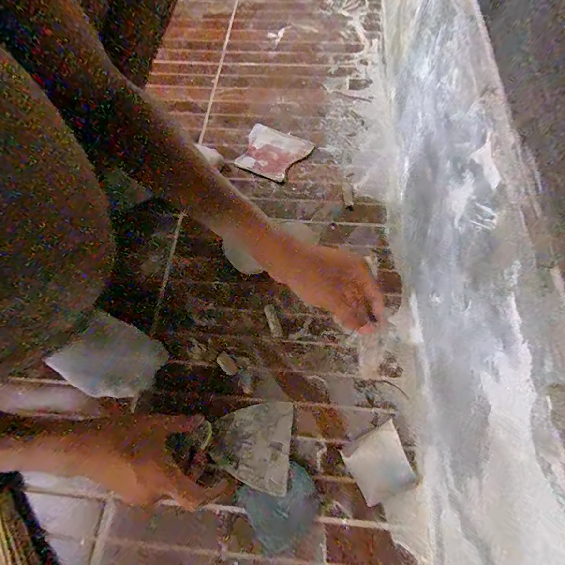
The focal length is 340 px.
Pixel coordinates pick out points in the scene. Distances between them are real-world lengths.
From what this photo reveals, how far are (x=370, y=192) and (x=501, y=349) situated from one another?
35.7 cm

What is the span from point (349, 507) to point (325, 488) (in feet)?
0.10

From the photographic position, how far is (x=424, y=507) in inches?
14.35

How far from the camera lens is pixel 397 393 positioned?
417 mm

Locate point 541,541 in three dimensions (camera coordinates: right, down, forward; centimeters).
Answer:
(15.4, 15.4, 20.0)

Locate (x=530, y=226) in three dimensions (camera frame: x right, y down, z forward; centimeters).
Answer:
(16.5, -3.7, 22.4)

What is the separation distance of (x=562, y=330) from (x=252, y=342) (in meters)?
0.33

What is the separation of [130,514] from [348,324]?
339 mm

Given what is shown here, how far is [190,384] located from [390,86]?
25.59 inches

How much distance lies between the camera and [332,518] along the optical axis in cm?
37.0

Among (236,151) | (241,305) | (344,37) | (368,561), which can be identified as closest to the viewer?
(368,561)

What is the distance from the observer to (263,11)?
78.9 centimetres

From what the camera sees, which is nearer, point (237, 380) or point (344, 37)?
point (237, 380)

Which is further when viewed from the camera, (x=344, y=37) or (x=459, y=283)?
(x=344, y=37)

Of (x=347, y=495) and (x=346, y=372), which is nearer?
(x=347, y=495)

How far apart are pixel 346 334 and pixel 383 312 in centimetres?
6.1

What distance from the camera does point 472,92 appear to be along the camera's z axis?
30.8 cm

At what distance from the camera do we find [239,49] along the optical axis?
736 mm

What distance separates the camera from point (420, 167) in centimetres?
44.5

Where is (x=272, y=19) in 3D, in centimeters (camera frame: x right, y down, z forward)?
(-2.3, -61.0, 77.8)

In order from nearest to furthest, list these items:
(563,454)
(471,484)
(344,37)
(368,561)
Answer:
1. (563,454)
2. (471,484)
3. (368,561)
4. (344,37)

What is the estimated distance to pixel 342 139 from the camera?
594 millimetres

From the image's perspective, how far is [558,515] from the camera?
7.35 inches
